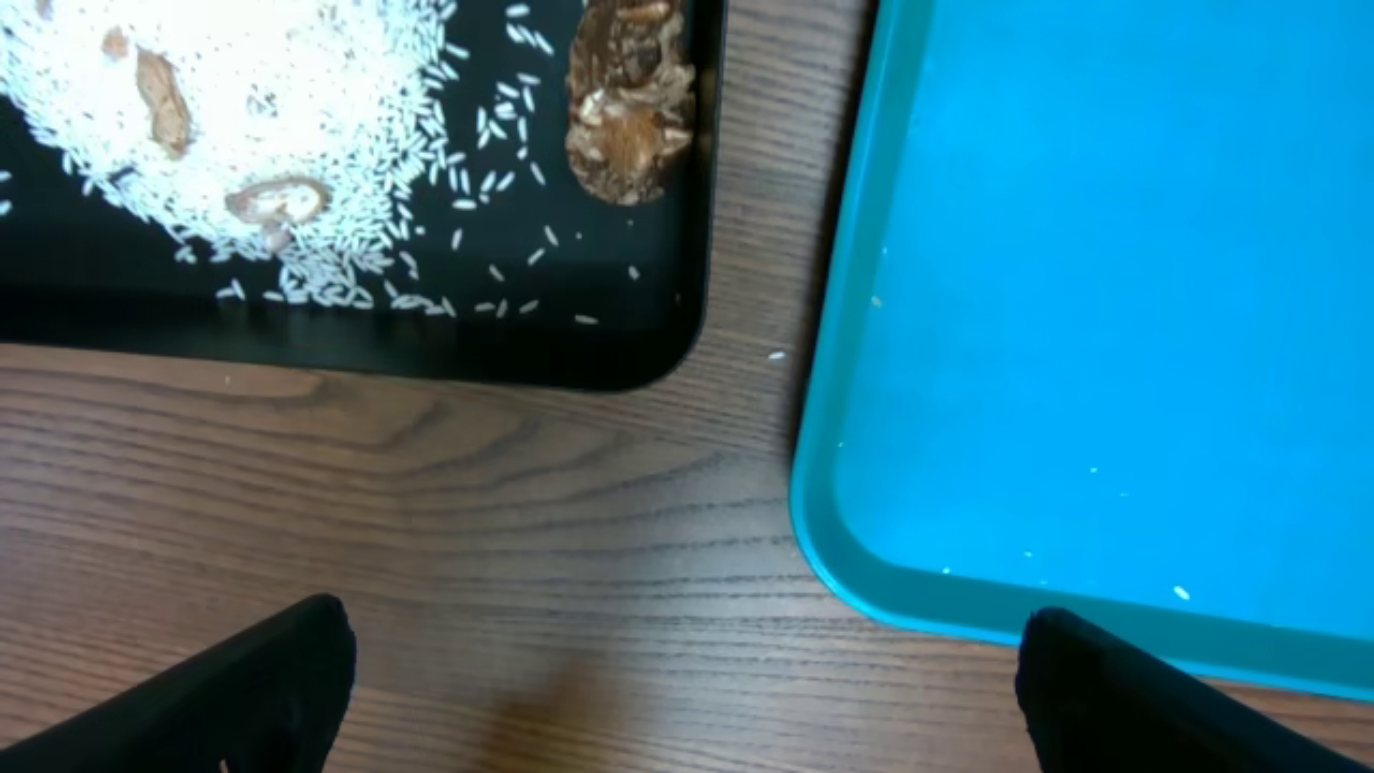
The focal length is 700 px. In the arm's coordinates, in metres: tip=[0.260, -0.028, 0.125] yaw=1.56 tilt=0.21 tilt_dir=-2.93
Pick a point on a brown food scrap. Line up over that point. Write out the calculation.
Brown food scrap: at (159, 93)
Where the gripper would land: (706, 389)
Error right in the picture ≈ -0.158 m
Error up in the picture ≈ 0.088 m
Picture right, in the arm's axes = (cos(yaw), sin(yaw)) = (cos(1.56), sin(1.56)) = (0.011, 1.000)
Picture up, in the arm's axes = (-sin(yaw), cos(yaw)) = (-1.000, 0.011)
Move = error right × picture right + error up × picture up = -0.158 × (0.011, 1.000) + 0.088 × (-1.000, 0.011) = (-0.090, -0.157) m
Target = tip + move = (0.260, -0.028) + (-0.090, -0.157) = (0.170, -0.185) m
Distance to move = √((-0.090)² + (-0.157)²) = 0.181 m
Lined up before the move (within 0.02 m)? 0.181 ≥ 0.02, so no
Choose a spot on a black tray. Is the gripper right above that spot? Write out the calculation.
Black tray: at (97, 290)
Where the gripper would land: (706, 389)
Error right in the picture ≈ -0.195 m
Error up in the picture ≈ 0.030 m
Picture right, in the arm's axes = (cos(yaw), sin(yaw)) = (cos(1.56), sin(1.56)) = (0.011, 1.000)
Picture up, in the arm's axes = (-sin(yaw), cos(yaw)) = (-1.000, 0.011)
Move = error right × picture right + error up × picture up = -0.195 × (0.011, 1.000) + 0.030 × (-1.000, 0.011) = (-0.032, -0.195) m
Target = tip + move = (0.260, -0.028) + (-0.032, -0.195) = (0.228, -0.223) m
Distance to move = √((-0.032)² + (-0.195)²) = 0.198 m
Lined up (within 0.02 m)? 0.198 ≥ 0.02, so no
